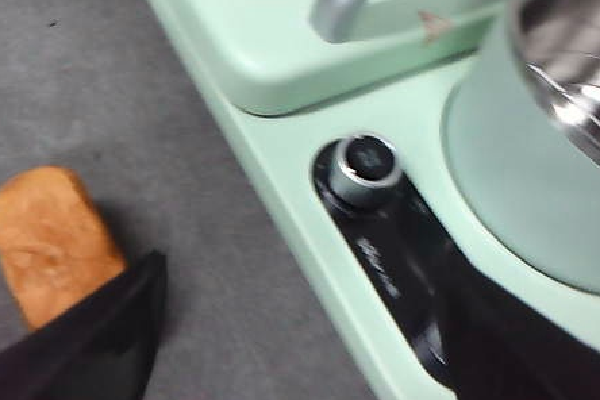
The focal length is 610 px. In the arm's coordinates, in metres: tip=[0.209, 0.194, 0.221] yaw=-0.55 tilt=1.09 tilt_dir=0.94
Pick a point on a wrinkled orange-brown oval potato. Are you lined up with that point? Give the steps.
Wrinkled orange-brown oval potato: pixel (58, 253)
Where the gripper would land if it went straight down: below the image
Gap right in the image ≈ -0.084 m
Gap up in the image ≈ 0.075 m
Image right, in the arm's axes = (cos(yaw), sin(yaw)) = (cos(-0.55), sin(-0.55)) = (0.853, -0.523)
Image up, in the arm's axes = (-sin(yaw), cos(yaw)) = (0.523, 0.853)
Move = gap right · image right + gap up · image up = -0.084 · (0.853, -0.523) + 0.075 · (0.523, 0.853) = (-0.032, 0.108) m
Target = tip + move = (0.209, 0.194) + (-0.032, 0.108) = (0.177, 0.302) m
Length of the move = √((-0.032)² + 0.108²) = 0.113 m
Lined up (within 0.02 m)? 0.113 ≥ 0.02, so no
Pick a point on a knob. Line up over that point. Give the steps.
Knob: pixel (364, 166)
Where the gripper would land if it went straight down: below the image
Gap right in the image ≈ 0.050 m
Gap up in the image ≈ 0.117 m
Image right, in the arm's axes = (cos(yaw), sin(yaw)) = (cos(-0.55), sin(-0.55)) = (0.853, -0.523)
Image up, in the arm's axes = (-sin(yaw), cos(yaw)) = (0.523, 0.853)
Move = gap right · image right + gap up · image up = 0.050 · (0.853, -0.523) + 0.117 · (0.523, 0.853) = (0.104, 0.074) m
Target = tip + move = (0.209, 0.194) + (0.104, 0.074) = (0.313, 0.268) m
Length of the move = √(0.104² + 0.074²) = 0.128 m
Already lined up (within 0.02 m)? 0.128 ≥ 0.02, so no
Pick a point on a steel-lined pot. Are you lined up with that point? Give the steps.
Steel-lined pot: pixel (577, 153)
Where the gripper would land if it went straight down: below the image
Gap right in the image ≈ 0.123 m
Gap up in the image ≈ 0.096 m
Image right, in the arm's axes = (cos(yaw), sin(yaw)) = (cos(-0.55), sin(-0.55)) = (0.853, -0.523)
Image up, in the arm's axes = (-sin(yaw), cos(yaw)) = (0.523, 0.853)
Move = gap right · image right + gap up · image up = 0.123 · (0.853, -0.523) + 0.096 · (0.523, 0.853) = (0.155, 0.018) m
Target = tip + move = (0.209, 0.194) + (0.155, 0.018) = (0.364, 0.212) m
Length of the move = √(0.155² + 0.018²) = 0.156 m
Lined up (within 0.02 m)? 0.156 ≥ 0.02, so no
